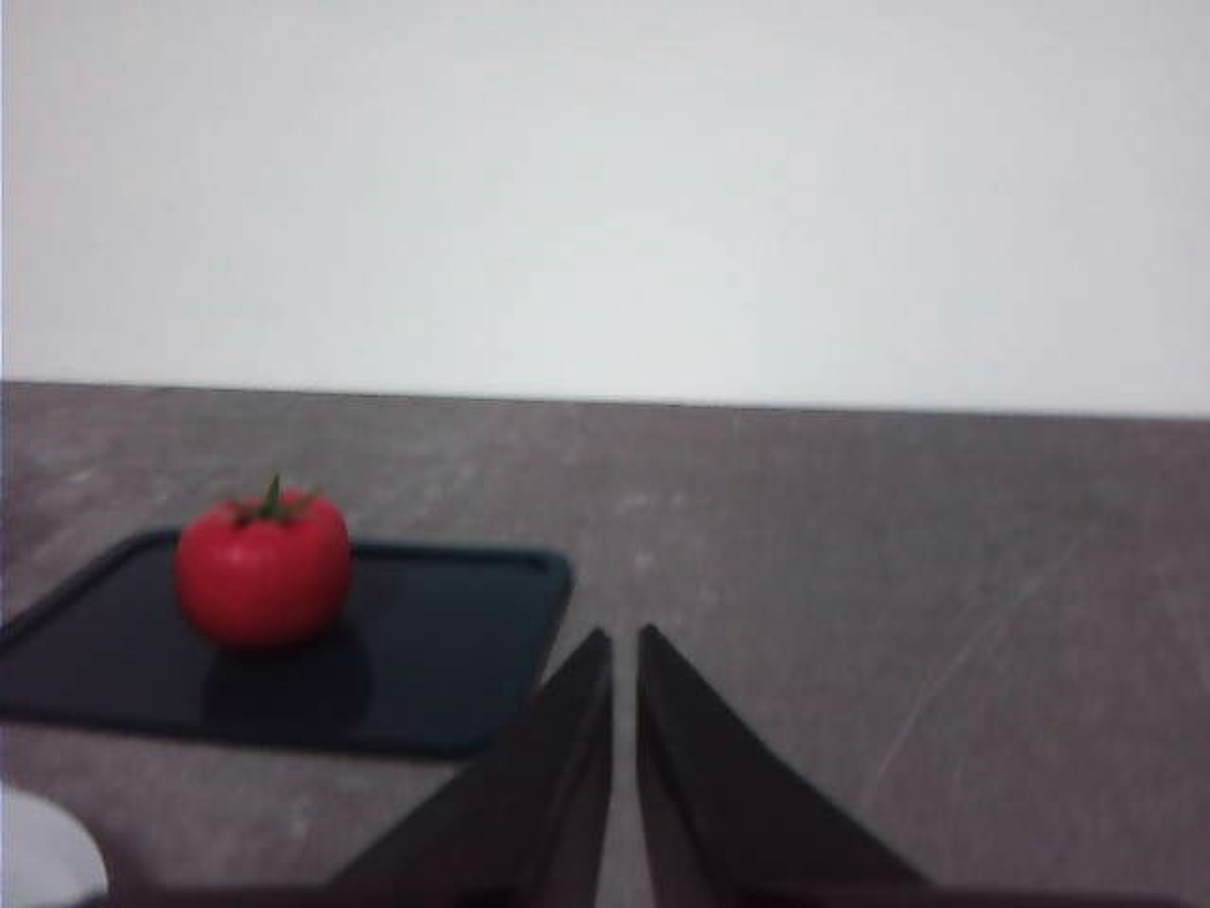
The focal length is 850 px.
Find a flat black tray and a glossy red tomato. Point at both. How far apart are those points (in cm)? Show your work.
Flat black tray: at (437, 653), depth ≈ 40.4 cm
Glossy red tomato: at (261, 562), depth ≈ 37.8 cm
Difference across the image ≈ 8.5 cm
Depth difference = 40.4 − 37.8 = 2.6 cm
Straight-line distance = √(difference across the image² + depth difference²) = √(8.5² + 2.6²) = 8.9 cm
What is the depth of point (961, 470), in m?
0.603
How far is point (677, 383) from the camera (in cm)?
73.2
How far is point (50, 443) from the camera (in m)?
0.664
